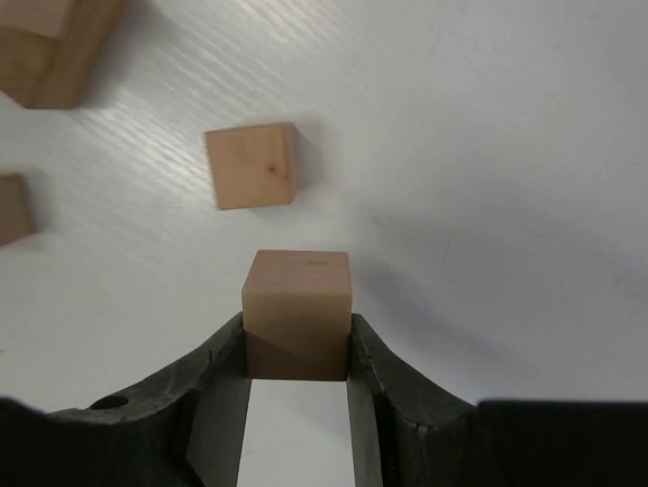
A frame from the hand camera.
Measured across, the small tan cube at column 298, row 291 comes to 30 mm.
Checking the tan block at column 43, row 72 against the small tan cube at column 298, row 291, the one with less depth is the small tan cube.
